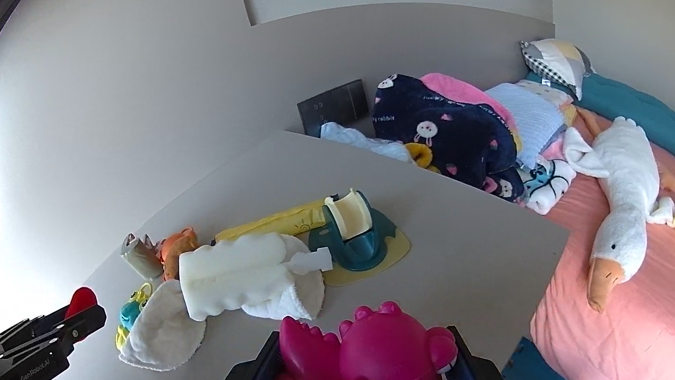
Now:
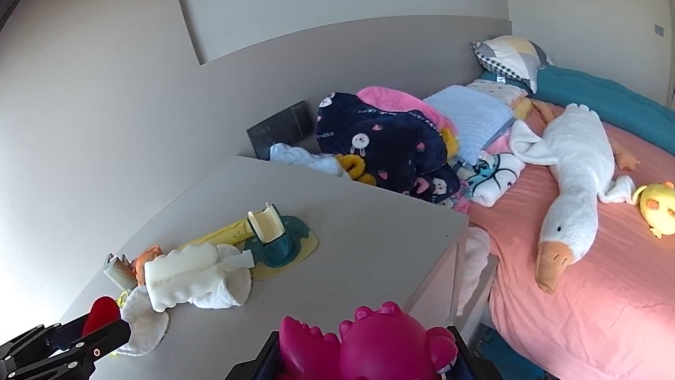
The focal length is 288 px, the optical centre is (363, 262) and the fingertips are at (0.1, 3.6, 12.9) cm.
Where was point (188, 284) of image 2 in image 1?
[242, 288]
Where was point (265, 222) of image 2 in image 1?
[347, 212]
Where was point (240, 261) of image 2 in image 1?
[314, 261]
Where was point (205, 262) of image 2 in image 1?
[265, 258]
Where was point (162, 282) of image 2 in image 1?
[204, 282]
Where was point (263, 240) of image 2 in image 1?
[344, 235]
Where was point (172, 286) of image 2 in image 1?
[218, 288]
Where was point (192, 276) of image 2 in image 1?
[245, 277]
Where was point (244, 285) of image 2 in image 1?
[315, 292]
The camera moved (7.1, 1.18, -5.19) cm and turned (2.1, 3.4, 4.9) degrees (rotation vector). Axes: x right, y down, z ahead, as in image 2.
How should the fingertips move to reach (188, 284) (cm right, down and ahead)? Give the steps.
In image 1: (242, 288)
Lens distortion: too large to triangulate
Depth by eye ≈ 22.9 cm
Right of the camera ≈ -16.1 cm
Down from the camera ≈ 2.0 cm
Offset = (right, down, depth) − fingertips = (-16.1, 2.0, 22.9) − (0.1, 3.6, 12.9) = (-16.2, -1.6, 10.0) cm
Between the fingers? no
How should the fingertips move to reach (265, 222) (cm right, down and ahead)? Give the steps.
In image 1: (347, 212)
Lens distortion: too large to triangulate
Depth by eye ≈ 27.6 cm
Right of the camera ≈ -9.9 cm
Down from the camera ≈ -4.0 cm
Offset = (right, down, depth) − fingertips = (-9.9, -4.0, 27.6) − (0.1, 3.6, 12.9) = (-10.0, -7.6, 14.7) cm
Between the fingers? no
